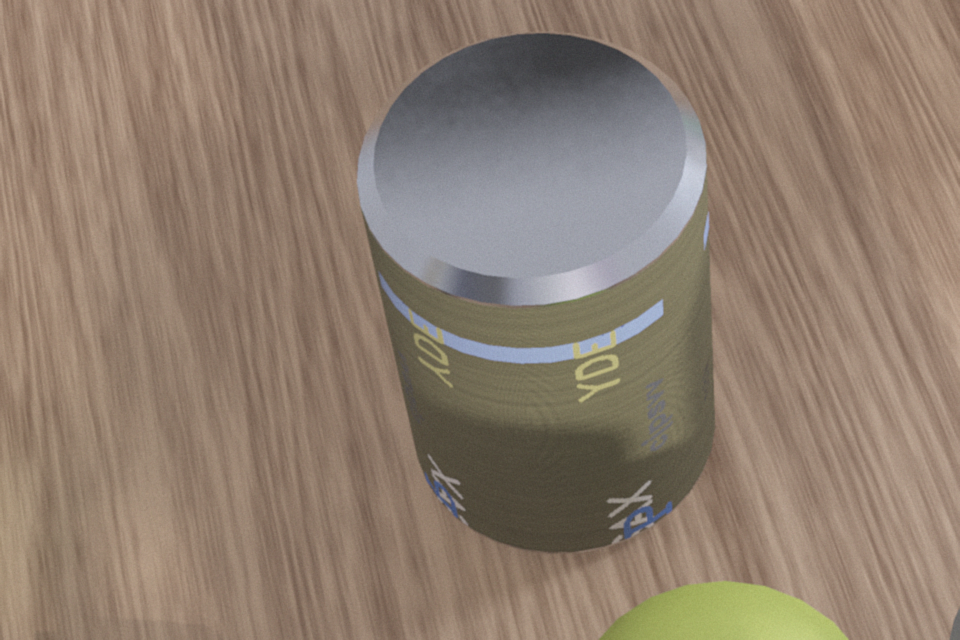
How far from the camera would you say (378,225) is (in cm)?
49.4

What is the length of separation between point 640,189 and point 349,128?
178 millimetres

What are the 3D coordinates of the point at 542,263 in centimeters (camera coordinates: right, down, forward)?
(1.3, -1.1, 48.1)

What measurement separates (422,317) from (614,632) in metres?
0.08

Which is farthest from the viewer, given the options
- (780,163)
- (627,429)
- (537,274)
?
(780,163)

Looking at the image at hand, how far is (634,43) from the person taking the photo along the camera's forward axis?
0.66m

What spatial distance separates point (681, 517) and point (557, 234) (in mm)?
112

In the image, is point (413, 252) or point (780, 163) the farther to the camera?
point (780, 163)

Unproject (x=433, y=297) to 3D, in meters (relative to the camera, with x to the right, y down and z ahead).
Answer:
(-0.010, -0.005, 0.489)

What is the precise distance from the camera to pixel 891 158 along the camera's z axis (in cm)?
62.7

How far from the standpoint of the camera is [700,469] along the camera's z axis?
56.9cm

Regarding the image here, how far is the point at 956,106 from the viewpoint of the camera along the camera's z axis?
2.083 ft

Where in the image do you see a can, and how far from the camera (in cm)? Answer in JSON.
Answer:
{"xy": [546, 285], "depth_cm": 48.0}

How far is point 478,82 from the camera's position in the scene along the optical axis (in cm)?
51.1

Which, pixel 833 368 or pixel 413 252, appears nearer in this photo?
pixel 413 252

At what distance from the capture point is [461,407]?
1.711 feet

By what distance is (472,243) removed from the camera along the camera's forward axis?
1.595 ft

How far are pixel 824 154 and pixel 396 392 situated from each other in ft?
0.43
